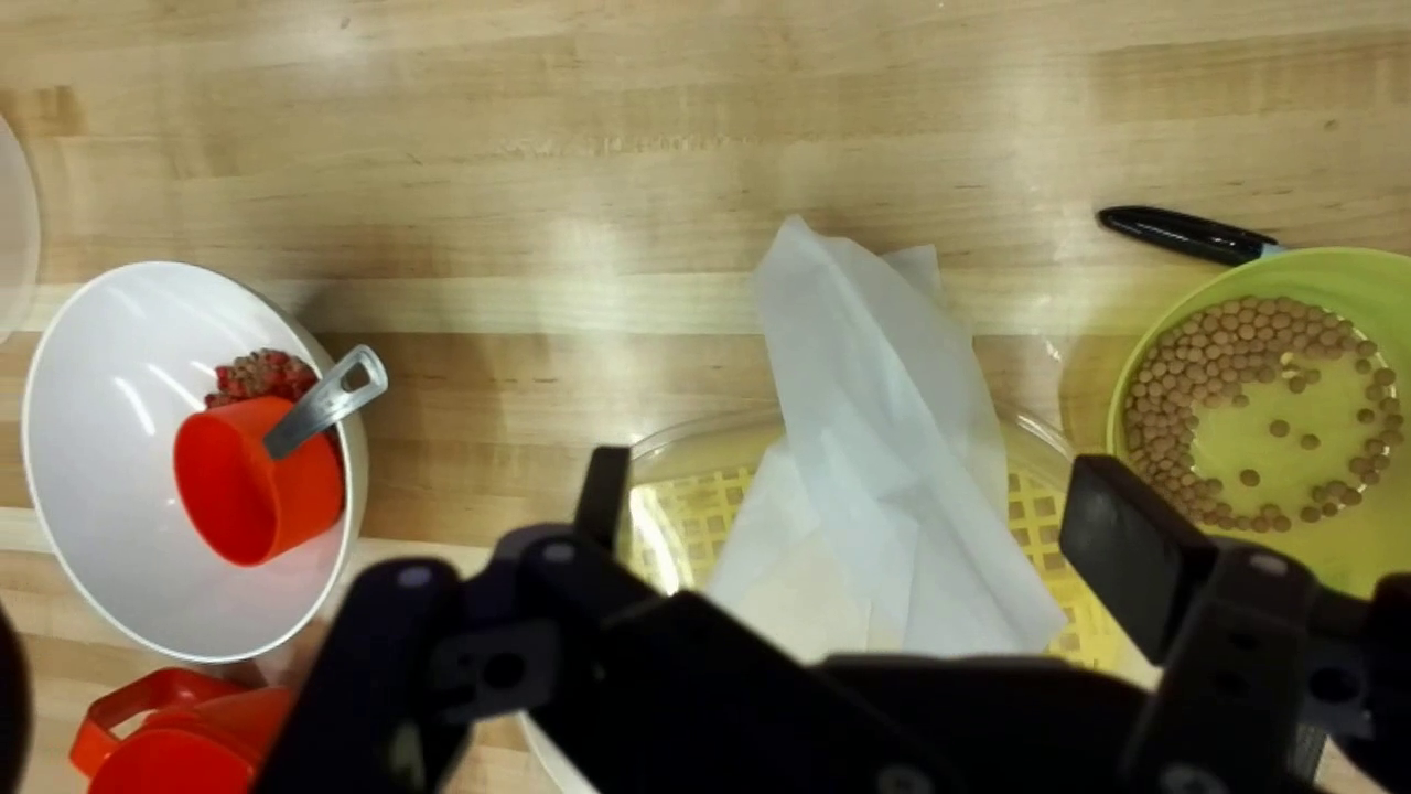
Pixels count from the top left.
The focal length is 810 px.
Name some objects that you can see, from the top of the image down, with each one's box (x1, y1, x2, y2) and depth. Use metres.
1. white paper towel: [708, 217, 1064, 661]; 0.243 m
2. white bowl: [22, 261, 368, 663]; 0.382 m
3. metal spoon: [263, 345, 388, 460]; 0.316 m
4. orange cup: [174, 396, 344, 567]; 0.383 m

